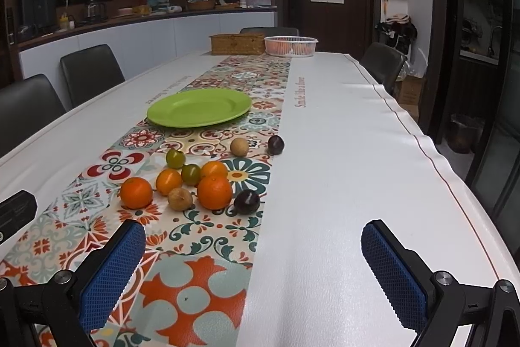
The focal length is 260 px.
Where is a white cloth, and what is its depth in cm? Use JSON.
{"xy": [322, 335], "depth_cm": 15.7}
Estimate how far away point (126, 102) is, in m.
0.655
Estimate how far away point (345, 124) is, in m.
0.490
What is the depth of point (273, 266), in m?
0.222
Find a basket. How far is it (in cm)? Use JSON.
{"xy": [282, 46], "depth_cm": 115.9}
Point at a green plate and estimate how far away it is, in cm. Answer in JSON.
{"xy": [208, 106], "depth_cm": 58.3}
